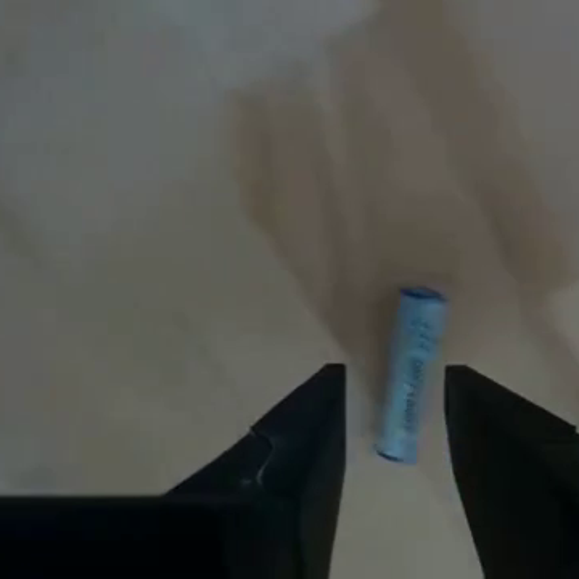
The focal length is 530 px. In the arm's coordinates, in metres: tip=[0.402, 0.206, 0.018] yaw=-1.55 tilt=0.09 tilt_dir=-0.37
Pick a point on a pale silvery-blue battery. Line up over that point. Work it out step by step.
Pale silvery-blue battery: at (409, 375)
Where the gripper would land: (382, 343)
Error right in the picture ~ 0.007 m
Error up in the picture ~ -0.007 m
Picture right, in the arm's axes = (cos(yaw), sin(yaw)) = (cos(-1.55), sin(-1.55)) = (0.021, -1.000)
Picture up, in the arm's axes = (-sin(yaw), cos(yaw)) = (1.000, 0.021)
Move = error right * picture right + error up * picture up = 0.007 * (0.021, -1.000) + (-0.007) * (1.000, 0.021) = (-0.007, -0.007) m
Target = tip + move = (0.402, 0.206) + (-0.007, -0.007) = (0.395, 0.199) m
Length of the move = sqrt((-0.007)**2 + (-0.007)**2) = 0.010 m
Lined up to begin with (within 0.02 m)? 0.010 < 0.02, so yes
